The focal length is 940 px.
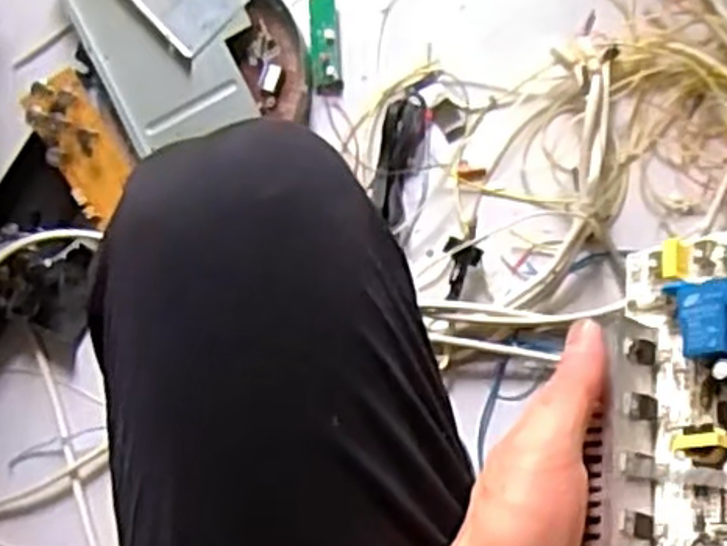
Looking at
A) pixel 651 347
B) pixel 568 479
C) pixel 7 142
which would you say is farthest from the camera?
pixel 7 142

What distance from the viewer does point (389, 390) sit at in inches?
15.22

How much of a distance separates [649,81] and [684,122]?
0.044m

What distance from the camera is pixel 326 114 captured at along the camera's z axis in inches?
31.82

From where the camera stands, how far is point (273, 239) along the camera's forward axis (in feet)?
1.228

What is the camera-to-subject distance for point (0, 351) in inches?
32.28

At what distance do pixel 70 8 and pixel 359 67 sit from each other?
0.814 ft

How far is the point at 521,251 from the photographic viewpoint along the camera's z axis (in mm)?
756

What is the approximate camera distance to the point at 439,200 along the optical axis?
2.551 feet

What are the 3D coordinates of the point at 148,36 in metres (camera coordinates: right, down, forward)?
(-0.179, -0.198, 0.824)

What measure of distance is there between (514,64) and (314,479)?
497mm

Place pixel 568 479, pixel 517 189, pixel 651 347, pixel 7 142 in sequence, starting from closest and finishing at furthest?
pixel 568 479 → pixel 651 347 → pixel 517 189 → pixel 7 142

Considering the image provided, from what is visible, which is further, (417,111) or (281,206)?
(417,111)

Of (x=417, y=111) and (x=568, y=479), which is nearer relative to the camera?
(x=568, y=479)

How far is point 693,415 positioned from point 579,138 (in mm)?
383

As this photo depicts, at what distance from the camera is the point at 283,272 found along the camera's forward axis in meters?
0.373

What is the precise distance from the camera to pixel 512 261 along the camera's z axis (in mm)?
757

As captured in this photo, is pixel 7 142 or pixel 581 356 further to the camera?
pixel 7 142

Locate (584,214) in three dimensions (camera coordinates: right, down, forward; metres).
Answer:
(0.171, -0.045, 0.721)

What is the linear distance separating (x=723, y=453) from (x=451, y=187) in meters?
0.449

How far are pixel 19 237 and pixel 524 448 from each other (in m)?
0.567

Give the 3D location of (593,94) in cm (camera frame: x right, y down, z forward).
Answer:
(17.4, -13.4, 70.9)

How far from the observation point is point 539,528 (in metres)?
0.342
